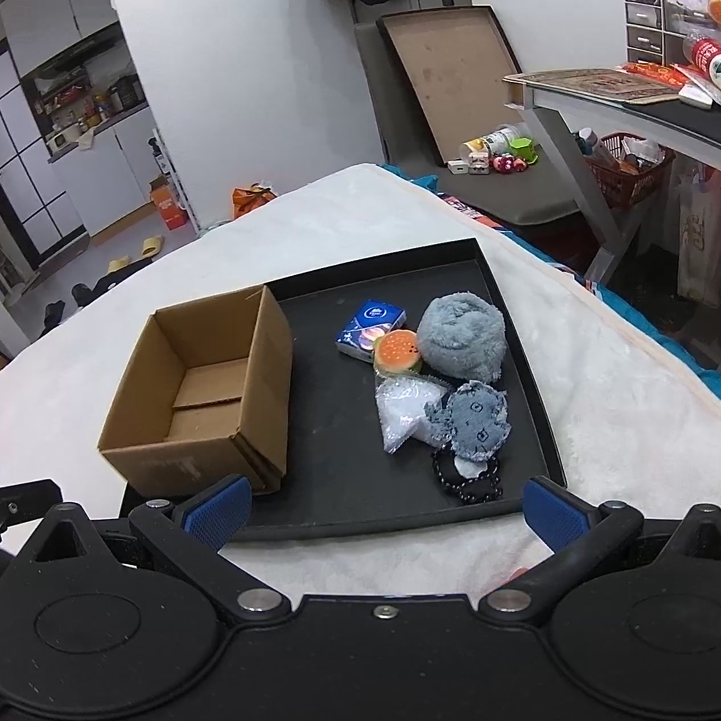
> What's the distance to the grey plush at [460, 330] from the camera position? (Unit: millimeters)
Approximately 341 mm
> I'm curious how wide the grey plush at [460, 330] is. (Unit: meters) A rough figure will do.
Approximately 0.08 m
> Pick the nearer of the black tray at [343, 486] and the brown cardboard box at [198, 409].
The black tray
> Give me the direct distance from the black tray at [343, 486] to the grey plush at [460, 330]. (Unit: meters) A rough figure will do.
Approximately 0.16 m
